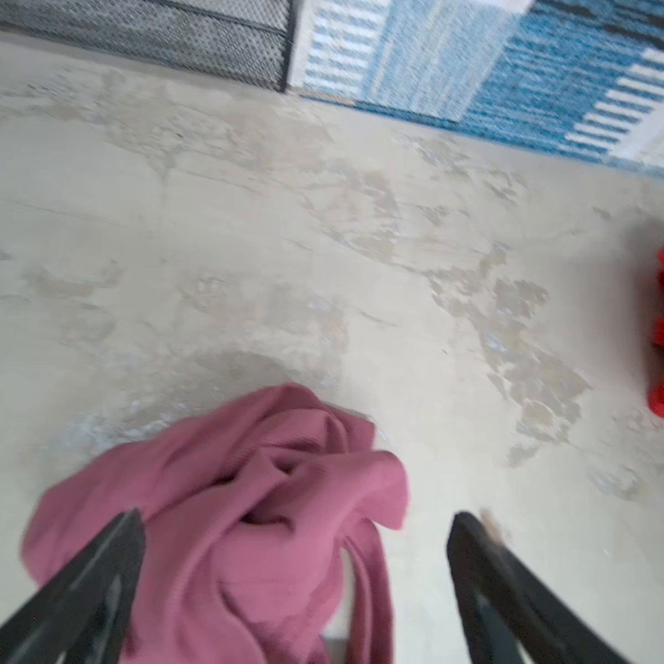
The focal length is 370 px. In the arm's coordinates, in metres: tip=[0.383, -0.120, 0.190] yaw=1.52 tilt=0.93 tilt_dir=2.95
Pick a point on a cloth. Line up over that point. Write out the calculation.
Cloth: pixel (264, 485)
Spot straight below the gripper: (259, 527)
Error right in the picture ≈ 0.003 m
Error up in the picture ≈ 0.016 m
Picture right, in the arm's axes = (cos(yaw), sin(yaw)) = (cos(1.52), sin(1.52)) = (0.051, 0.999)
Picture up, in the arm's axes = (-sin(yaw), cos(yaw)) = (-0.999, 0.051)
Move = error right * picture right + error up * picture up = 0.003 * (0.051, 0.999) + 0.016 * (-0.999, 0.051) = (-0.016, 0.004) m
New position = tip + move = (0.383, -0.120) + (-0.016, 0.004) = (0.367, -0.116) m
Length of the move = sqrt((-0.016)^2 + 0.004^2) = 0.016 m
Lined up before the move (within 0.02 m)? 0.016 < 0.02, so yes
